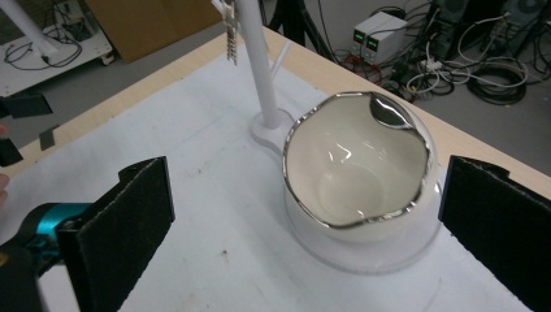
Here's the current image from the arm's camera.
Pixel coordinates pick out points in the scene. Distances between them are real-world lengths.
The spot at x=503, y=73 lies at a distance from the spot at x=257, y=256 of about 1.5 metres.
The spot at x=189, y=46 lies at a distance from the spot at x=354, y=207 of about 1.8 metres.
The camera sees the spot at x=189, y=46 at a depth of 1.8 metres.
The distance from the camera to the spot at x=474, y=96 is 1.3 metres.
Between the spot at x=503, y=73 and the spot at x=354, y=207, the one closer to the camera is the spot at x=354, y=207.
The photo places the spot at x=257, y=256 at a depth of 0.3 metres.
